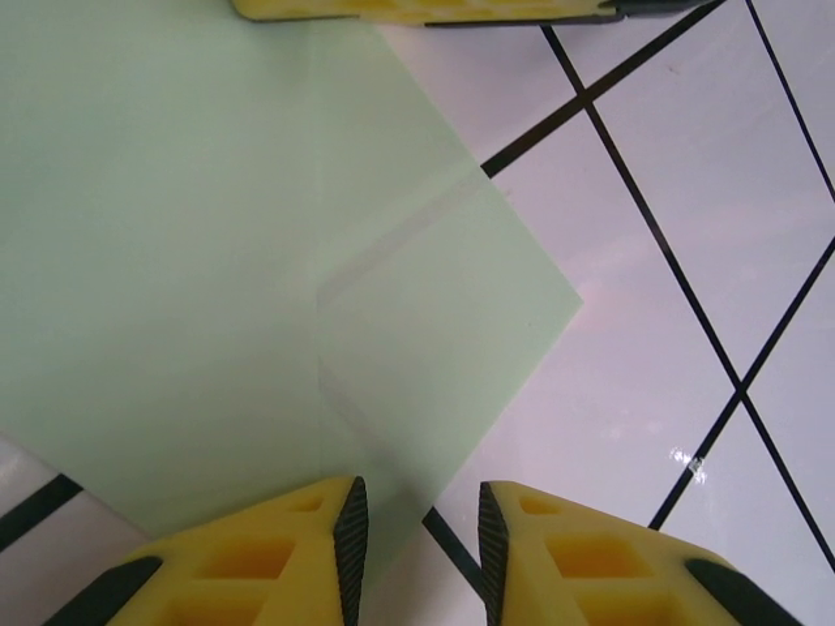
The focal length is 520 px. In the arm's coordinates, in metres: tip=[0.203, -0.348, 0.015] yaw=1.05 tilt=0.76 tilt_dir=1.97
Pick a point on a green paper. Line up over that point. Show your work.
Green paper: pixel (270, 286)
Spot straight below the gripper: (400, 494)
Error right in the picture ≈ -0.026 m
Error up in the picture ≈ 0.039 m
Picture right, in the arm's axes = (cos(yaw), sin(yaw)) = (cos(1.05), sin(1.05)) = (0.498, 0.867)
Picture up, in the arm's axes = (-sin(yaw), cos(yaw)) = (-0.867, 0.498)
Move = error right × picture right + error up × picture up = -0.026 × (0.498, 0.867) + 0.039 × (-0.867, 0.498) = (-0.047, -0.003) m
Target = tip + move = (0.203, -0.348) + (-0.047, -0.003) = (0.156, -0.351) m
Distance to move = √((-0.047)² + (-0.003)²) = 0.047 m
Already lined up (within 0.02 m)? 0.047 ≥ 0.02, so no
